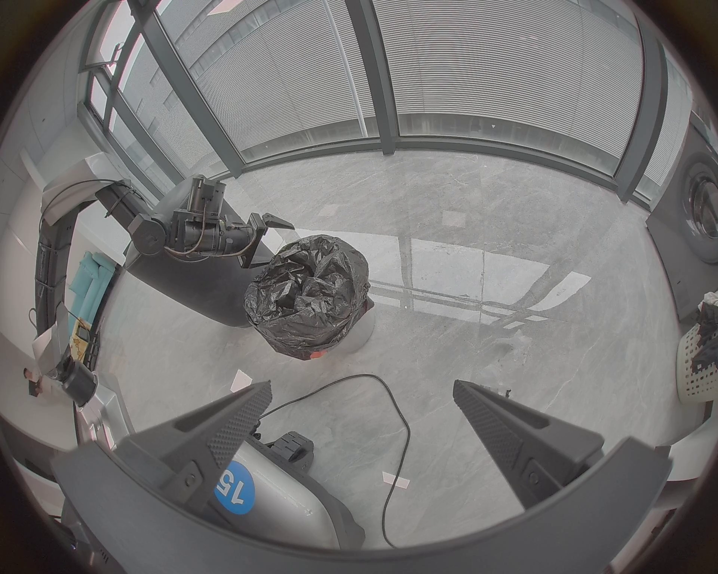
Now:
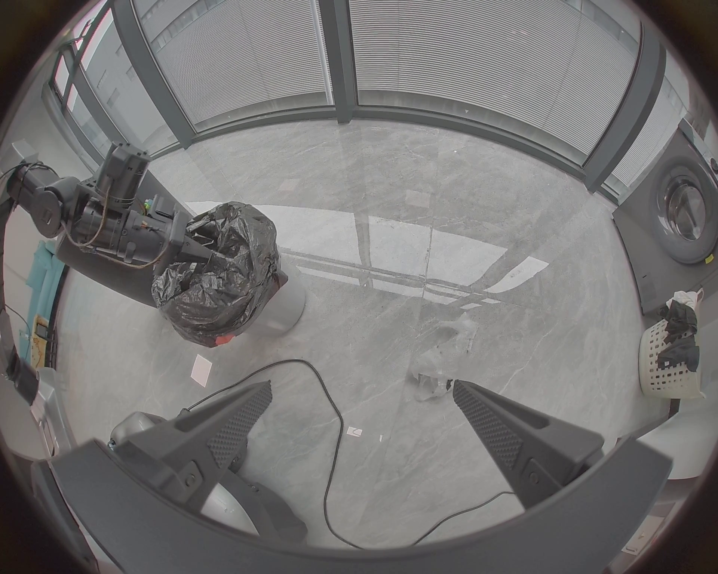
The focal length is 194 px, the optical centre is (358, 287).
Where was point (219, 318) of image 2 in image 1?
[321, 336]
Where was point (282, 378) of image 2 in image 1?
[352, 391]
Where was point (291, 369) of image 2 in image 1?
[361, 383]
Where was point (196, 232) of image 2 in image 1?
[289, 259]
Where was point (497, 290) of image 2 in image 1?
[544, 308]
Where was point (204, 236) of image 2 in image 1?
[296, 262]
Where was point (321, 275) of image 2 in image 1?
[387, 298]
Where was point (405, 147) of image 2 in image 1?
[450, 176]
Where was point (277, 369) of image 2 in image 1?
[348, 383]
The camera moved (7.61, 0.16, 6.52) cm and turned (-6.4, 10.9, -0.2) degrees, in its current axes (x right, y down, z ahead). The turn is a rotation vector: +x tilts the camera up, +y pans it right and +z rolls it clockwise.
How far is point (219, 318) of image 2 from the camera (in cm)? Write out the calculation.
In image 1: (321, 336)
Lens distortion: too large to triangulate
Depth by eye ≈ 22.3 cm
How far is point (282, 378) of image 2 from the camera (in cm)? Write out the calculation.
In image 1: (352, 391)
Lens distortion: too large to triangulate
Depth by eye ≈ 41.9 cm
